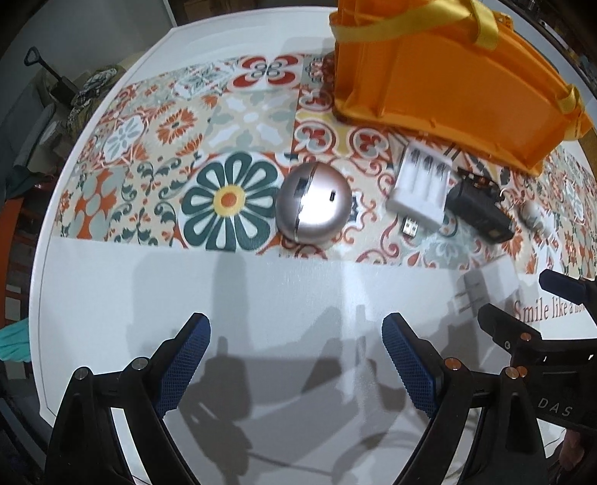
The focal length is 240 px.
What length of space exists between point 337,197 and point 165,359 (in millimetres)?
136

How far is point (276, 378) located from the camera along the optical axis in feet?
0.48

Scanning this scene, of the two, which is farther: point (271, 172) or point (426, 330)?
point (271, 172)

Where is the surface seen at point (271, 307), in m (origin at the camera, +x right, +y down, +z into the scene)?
(-0.019, 0.046, 0.163)

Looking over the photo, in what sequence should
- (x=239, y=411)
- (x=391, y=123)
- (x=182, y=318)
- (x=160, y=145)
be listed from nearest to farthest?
(x=239, y=411), (x=182, y=318), (x=391, y=123), (x=160, y=145)

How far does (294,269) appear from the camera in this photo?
0.558 ft

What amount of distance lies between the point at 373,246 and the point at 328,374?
100 millimetres

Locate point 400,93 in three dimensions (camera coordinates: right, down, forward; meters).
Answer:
(0.093, -0.137, 0.170)

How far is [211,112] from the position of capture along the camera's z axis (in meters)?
0.22

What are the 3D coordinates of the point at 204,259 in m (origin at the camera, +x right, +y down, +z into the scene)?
(-0.074, 0.013, 0.174)

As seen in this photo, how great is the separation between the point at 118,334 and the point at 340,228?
214mm

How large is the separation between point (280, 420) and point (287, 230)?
0.14 meters

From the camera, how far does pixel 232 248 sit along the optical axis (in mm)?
176

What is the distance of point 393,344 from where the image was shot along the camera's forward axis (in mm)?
97

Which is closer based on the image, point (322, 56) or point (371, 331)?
point (371, 331)

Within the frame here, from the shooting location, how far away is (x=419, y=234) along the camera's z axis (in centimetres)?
17.5

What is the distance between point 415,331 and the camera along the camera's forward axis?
153mm

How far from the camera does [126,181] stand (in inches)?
7.99

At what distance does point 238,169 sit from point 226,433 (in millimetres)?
223

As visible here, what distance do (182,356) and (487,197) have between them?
239 millimetres

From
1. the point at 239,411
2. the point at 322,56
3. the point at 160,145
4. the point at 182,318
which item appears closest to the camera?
the point at 239,411

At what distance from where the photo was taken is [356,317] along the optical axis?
0.16 meters
